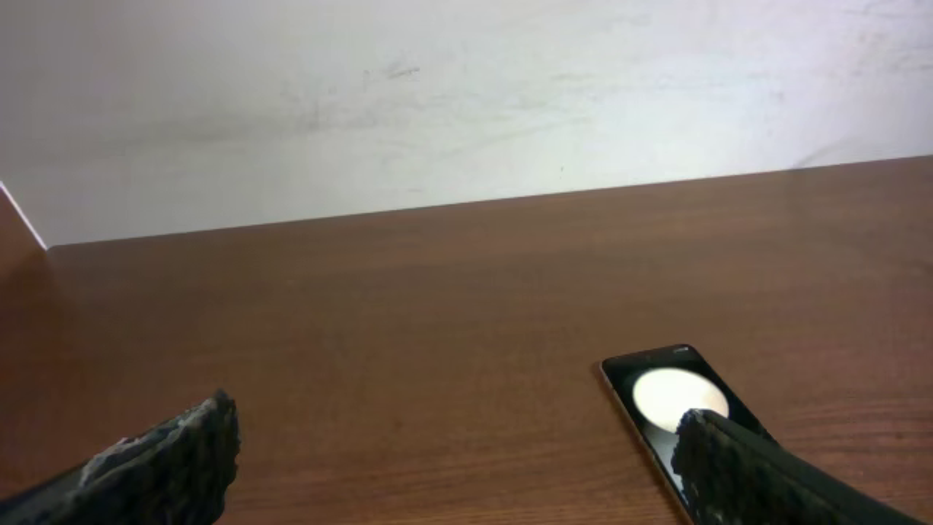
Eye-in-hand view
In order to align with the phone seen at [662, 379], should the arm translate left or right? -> right
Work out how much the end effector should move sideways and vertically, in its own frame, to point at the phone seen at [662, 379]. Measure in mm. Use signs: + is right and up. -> 134, -141
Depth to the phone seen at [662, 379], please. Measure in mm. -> 322
